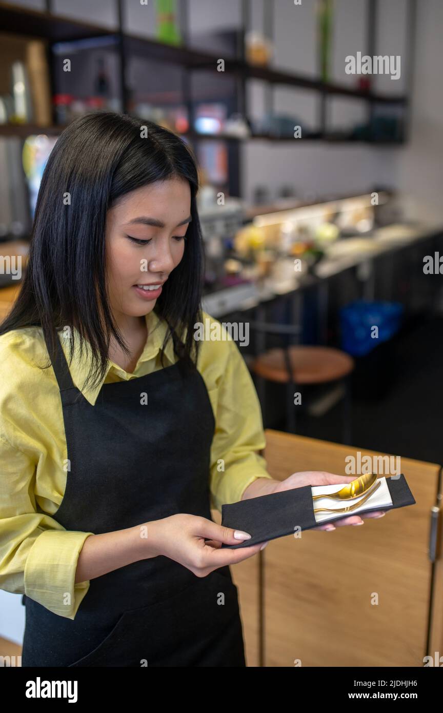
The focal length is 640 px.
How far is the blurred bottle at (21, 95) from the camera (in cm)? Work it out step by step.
Edge pixels: (19, 61), (23, 122)
Actual size ≈ 25.9 cm
Size in pixels = √((23 − 19)² + (122 − 61)²) = 61 px
Distance = focal length × actual size ÷ size in pixels = 640 × 25.9 ÷ 61 = 271.7 cm
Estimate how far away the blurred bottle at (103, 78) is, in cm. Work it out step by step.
Edge pixels: (100, 57), (104, 105)
Actual size ≈ 25.9 cm
Size in pixels = √((104 − 100)² + (105 − 57)²) = 48 px
Distance = focal length × actual size ÷ size in pixels = 640 × 25.9 ÷ 48 = 345.3 cm
